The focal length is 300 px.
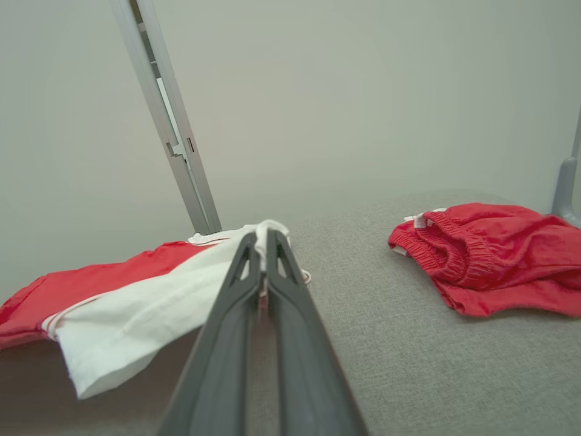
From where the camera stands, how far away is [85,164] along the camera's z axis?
68.9cm

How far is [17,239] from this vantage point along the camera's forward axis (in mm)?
744

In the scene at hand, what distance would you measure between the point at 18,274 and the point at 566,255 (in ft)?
3.853

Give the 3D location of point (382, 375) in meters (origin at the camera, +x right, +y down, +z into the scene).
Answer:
(0.070, 0.120, 0.237)

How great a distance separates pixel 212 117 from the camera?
688mm

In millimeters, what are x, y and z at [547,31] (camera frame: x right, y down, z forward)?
(582, -423, 714)

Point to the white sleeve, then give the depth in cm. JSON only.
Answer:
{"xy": [138, 321], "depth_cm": 12.0}

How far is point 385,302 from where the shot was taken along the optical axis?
29.9cm

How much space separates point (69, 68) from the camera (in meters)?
0.602

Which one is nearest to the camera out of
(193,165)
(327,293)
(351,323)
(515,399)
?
(515,399)

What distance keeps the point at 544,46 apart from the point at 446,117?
0.262 metres

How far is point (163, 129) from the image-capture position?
684mm

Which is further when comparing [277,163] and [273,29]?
[277,163]

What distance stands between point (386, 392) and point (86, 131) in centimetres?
78.5

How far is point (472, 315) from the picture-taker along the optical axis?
0.262m

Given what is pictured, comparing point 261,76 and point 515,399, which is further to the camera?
point 261,76

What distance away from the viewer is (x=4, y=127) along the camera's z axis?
627 millimetres

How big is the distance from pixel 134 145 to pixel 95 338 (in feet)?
2.219
